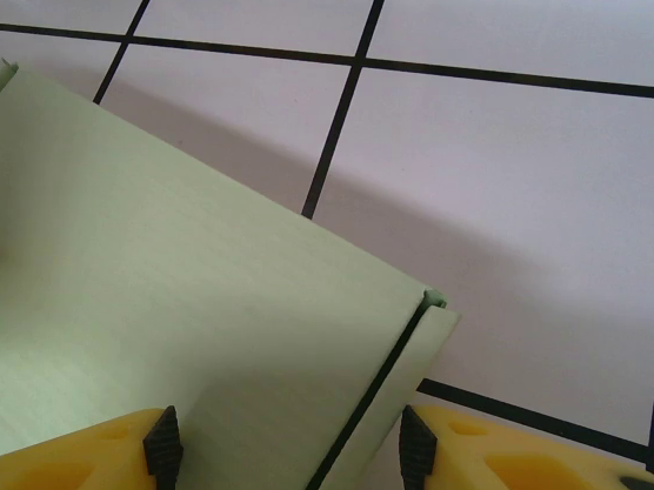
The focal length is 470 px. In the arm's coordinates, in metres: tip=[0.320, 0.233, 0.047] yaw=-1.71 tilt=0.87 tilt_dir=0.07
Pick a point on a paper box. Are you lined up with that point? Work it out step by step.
Paper box: at (161, 302)
Where the gripper would land if it went straight down: (288, 432)
Error right in the picture ≈ -0.028 m
Error up in the picture ≈ 0.028 m
Picture right, in the arm's axes = (cos(yaw), sin(yaw)) = (cos(-1.71), sin(-1.71)) = (-0.139, -0.990)
Picture up, in the arm's axes = (-sin(yaw), cos(yaw)) = (0.990, -0.139)
Move = error right * picture right + error up * picture up = -0.028 * (-0.139, -0.990) + 0.028 * (0.990, -0.139) = (0.032, 0.024) m
Goal = tip + move = (0.320, 0.233) + (0.032, 0.024) = (0.352, 0.257) m
Length of the move = sqrt(0.032^2 + 0.024^2) = 0.040 m
Lined up (within 0.02 m)? 0.040 >= 0.02, so no
